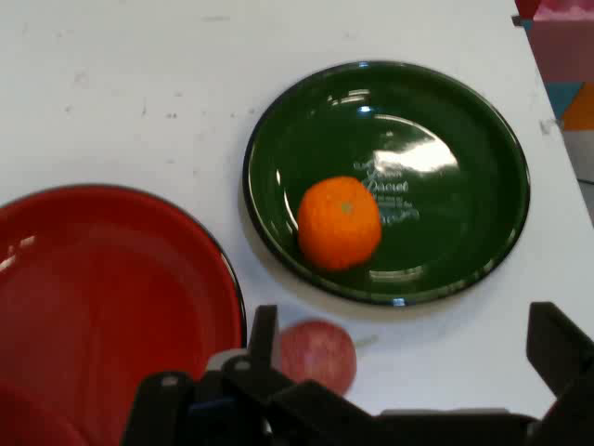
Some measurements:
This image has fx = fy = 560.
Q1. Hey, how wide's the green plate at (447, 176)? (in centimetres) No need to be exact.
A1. About 22 cm.

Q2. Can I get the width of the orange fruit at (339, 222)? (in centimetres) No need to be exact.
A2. About 6 cm.

